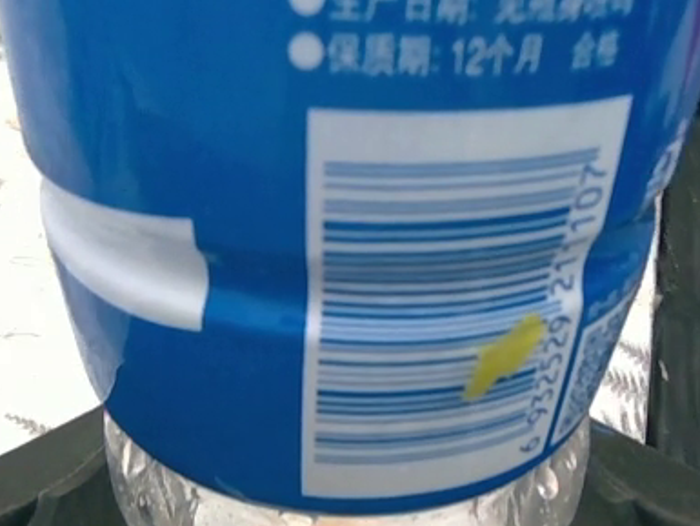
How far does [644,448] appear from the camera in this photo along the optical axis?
0.095 m

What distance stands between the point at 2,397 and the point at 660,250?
0.289m

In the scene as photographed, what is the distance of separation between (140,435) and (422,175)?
0.122ft

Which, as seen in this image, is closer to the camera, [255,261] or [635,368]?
[255,261]

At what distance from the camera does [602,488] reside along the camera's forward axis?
8.1cm

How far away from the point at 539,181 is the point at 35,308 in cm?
22.4

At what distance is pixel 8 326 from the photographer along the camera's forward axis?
0.755ft

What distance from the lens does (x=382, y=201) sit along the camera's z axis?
45mm

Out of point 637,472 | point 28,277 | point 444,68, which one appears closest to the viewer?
point 444,68

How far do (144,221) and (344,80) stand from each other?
0.060 feet

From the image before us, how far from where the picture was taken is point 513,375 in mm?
54

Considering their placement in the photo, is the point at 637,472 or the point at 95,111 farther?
the point at 637,472

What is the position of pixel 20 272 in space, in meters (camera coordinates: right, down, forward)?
(-0.111, 0.003, 0.241)

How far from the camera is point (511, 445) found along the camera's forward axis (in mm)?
60

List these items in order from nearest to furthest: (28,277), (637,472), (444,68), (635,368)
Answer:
(444,68), (637,472), (28,277), (635,368)

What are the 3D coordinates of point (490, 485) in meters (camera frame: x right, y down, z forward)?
(0.012, 0.020, 0.062)

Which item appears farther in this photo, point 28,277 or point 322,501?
point 28,277

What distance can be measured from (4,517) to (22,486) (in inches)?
0.43

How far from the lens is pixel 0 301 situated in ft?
0.767

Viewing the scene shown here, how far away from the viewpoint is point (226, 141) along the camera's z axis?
1.74 inches

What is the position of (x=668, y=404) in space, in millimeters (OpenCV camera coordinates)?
(134, 60, 297)

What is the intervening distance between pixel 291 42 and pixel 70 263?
0.029m

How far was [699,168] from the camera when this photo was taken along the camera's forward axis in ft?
1.248
